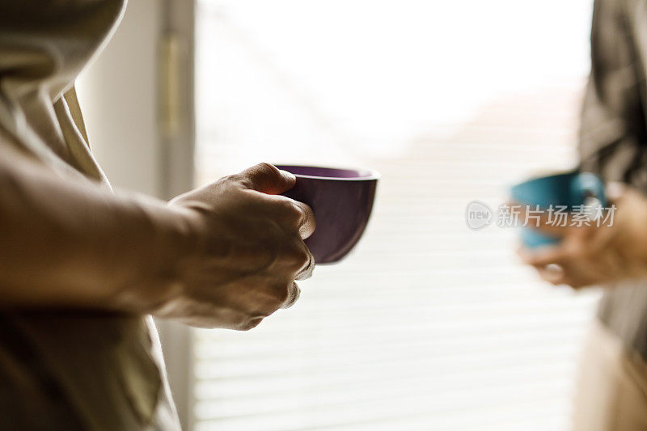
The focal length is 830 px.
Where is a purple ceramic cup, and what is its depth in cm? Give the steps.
Pixel: (334, 206)
Edges: (329, 167), (340, 259)
Size in pixels = sqrt((340 - 329)^2 + (259 - 167)^2) = 93 px
Actual size ≈ 7.5 cm
Depth = focal length * actual size / size in pixels = 830 * 7.5 / 93 = 66.9 cm
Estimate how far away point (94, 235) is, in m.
0.49
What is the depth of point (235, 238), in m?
0.57
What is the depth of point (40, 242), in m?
0.48
